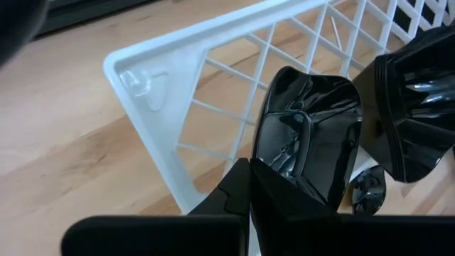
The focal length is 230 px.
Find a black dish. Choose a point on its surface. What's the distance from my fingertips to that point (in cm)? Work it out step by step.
Where the fingertips would meet: pixel (250, 170), depth ≈ 11.0 cm
Black dish: pixel (310, 116), depth ≈ 12.1 cm
Forward = object depth - fingertip depth = 12.1 - 11.0 = 1.1 cm
Right of the fingertips ≈ 3.2 cm
Down from the fingertips ≈ -2.6 cm
Distance = sqrt(forward^2 + right^2 + down^2) = sqrt(1.1^2 + 3.2^2 + (-2.6)^2) = 4.3 cm
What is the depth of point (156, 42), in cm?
10.9
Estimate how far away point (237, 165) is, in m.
0.096
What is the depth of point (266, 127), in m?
0.117
